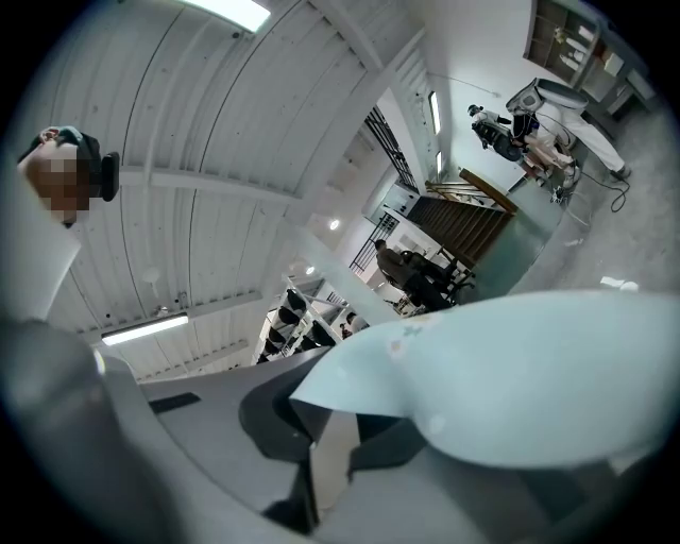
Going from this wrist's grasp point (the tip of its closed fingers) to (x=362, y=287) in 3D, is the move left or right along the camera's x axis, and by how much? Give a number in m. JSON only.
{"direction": "right", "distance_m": 0.221}

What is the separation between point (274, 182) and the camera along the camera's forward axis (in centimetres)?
170.8

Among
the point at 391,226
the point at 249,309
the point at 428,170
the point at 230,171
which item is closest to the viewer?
the point at 230,171

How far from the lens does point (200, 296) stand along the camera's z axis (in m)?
1.970

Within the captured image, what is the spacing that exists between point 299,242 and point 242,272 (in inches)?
44.50

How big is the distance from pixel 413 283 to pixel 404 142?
2.899 m

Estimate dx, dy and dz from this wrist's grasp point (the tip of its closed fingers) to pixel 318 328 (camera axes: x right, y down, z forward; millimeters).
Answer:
(-209, 445, 1257)

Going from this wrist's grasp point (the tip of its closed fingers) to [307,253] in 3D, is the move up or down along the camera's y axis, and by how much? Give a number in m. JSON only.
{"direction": "up", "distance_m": 0.283}

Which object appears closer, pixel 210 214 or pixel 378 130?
pixel 210 214

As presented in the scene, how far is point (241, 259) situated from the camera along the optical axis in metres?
2.154

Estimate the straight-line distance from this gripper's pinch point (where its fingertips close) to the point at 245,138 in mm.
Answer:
1904

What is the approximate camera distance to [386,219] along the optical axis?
782.4 cm

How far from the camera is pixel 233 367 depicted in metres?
4.423

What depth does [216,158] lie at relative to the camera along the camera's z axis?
1.086 m

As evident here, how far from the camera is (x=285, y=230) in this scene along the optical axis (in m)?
2.184

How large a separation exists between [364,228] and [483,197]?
19.536 ft

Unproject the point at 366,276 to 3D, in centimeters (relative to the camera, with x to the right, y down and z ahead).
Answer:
(119.5, 25.6, 834.0)

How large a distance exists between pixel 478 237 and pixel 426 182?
2814 mm

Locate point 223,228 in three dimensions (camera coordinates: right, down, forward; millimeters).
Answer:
(-1419, -511, 1643)

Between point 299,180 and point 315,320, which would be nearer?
point 315,320

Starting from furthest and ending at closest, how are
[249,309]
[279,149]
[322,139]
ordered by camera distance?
[249,309], [322,139], [279,149]

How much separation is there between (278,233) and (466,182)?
3.823 m

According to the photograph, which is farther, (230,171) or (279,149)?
(279,149)

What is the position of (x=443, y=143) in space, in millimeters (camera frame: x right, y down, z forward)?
(2812, -3583, 3400)

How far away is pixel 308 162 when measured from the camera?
1.810 metres

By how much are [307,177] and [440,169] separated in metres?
4.791

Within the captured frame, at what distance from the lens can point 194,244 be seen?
147.7 cm
